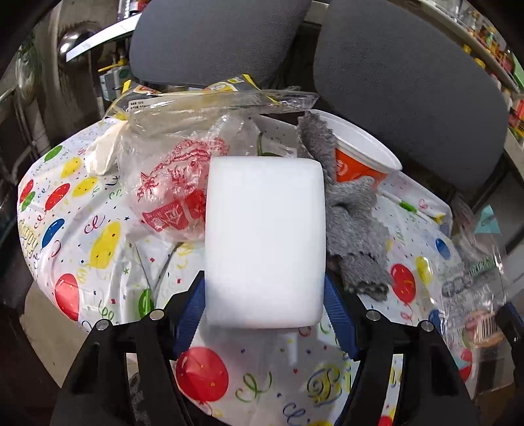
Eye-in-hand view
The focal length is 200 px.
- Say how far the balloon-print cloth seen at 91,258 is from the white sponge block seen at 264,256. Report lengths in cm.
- That's roughly 15.4 cm.
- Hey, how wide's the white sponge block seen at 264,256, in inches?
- Maybe 2.7 in.
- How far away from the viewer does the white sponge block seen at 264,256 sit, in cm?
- I'd say 10.7 cm.
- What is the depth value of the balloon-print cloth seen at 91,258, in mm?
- Approximately 128 mm.
